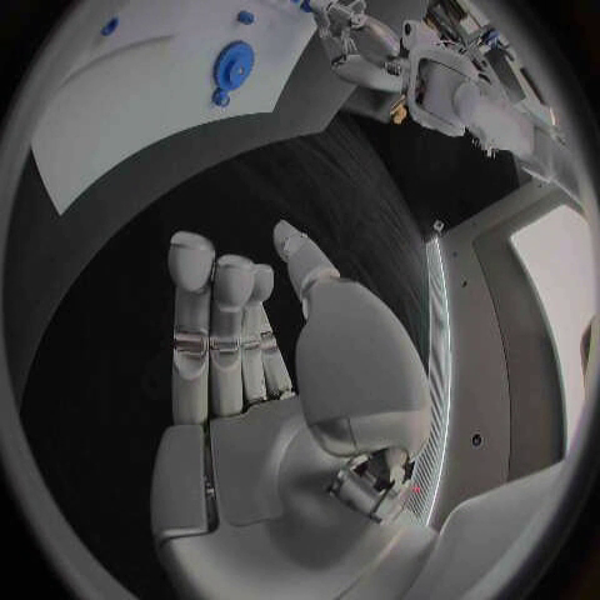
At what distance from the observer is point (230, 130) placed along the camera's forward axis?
0.230 m

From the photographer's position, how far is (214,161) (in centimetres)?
26.0

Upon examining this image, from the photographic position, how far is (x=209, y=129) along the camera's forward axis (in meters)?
0.190

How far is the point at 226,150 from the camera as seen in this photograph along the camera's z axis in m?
0.266

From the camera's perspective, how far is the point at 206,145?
0.213m

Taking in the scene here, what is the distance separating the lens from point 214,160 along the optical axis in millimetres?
258

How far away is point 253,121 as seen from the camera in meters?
0.256

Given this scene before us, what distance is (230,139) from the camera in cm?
24.8

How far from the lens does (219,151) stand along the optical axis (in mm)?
251
